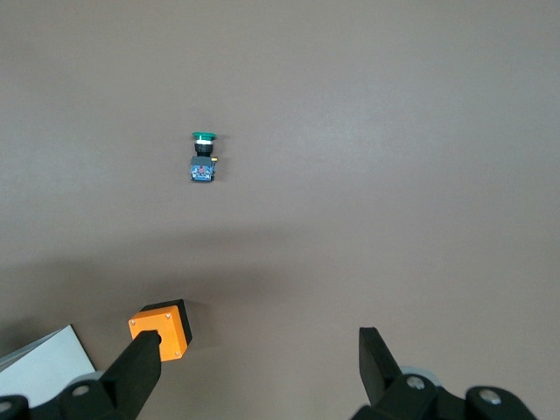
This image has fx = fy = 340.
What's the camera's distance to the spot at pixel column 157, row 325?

21.2 in

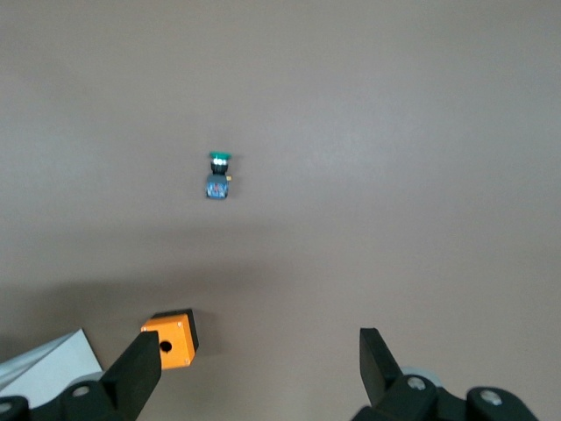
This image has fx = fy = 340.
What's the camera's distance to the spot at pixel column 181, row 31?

22.8 in

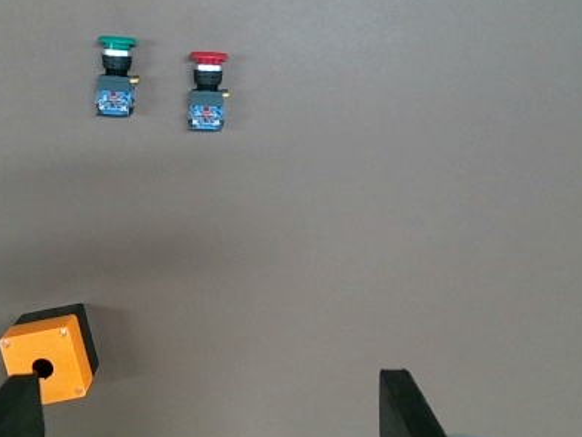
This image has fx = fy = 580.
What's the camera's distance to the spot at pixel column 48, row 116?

22.6 in

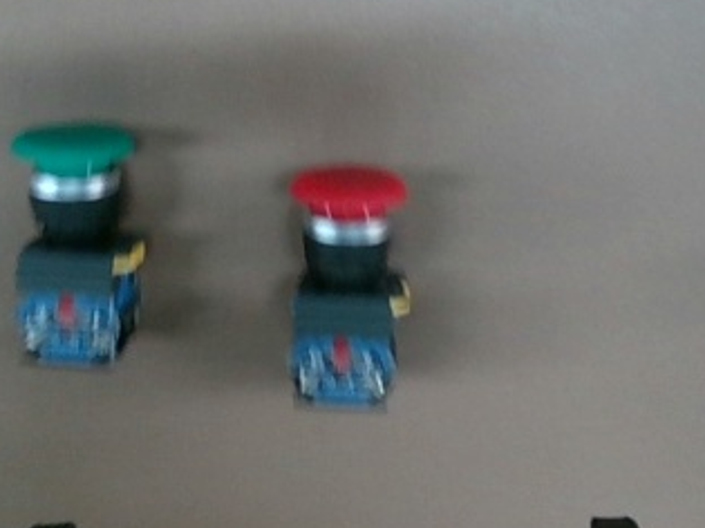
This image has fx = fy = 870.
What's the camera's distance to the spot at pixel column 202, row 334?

13.0 in

